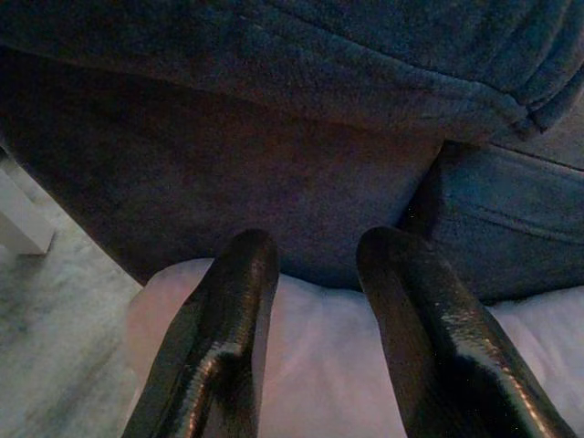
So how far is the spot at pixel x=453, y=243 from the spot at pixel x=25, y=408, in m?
about 0.584 metres
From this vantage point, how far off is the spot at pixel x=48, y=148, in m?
about 0.179 metres
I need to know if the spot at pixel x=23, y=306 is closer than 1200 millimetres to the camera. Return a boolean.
true
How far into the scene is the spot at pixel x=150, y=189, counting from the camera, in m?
about 0.206 metres
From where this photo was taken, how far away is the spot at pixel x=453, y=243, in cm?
about 24.7 centimetres
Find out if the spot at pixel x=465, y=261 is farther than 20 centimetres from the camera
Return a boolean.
true
